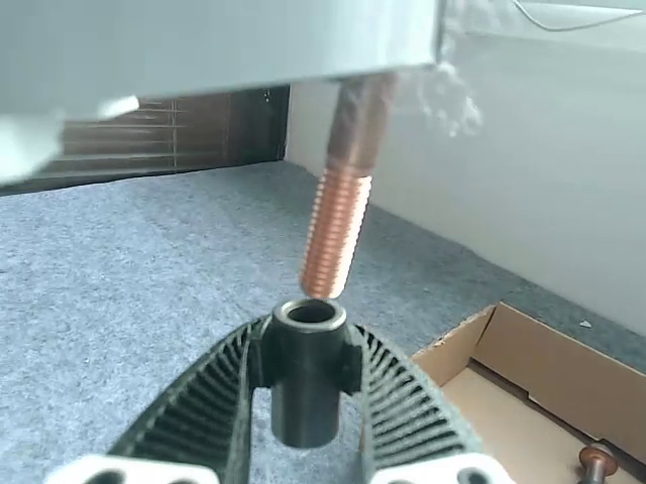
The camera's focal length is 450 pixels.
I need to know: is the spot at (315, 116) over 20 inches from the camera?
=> Yes.
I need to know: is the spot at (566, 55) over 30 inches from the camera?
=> No.
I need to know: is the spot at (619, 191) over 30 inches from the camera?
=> No.
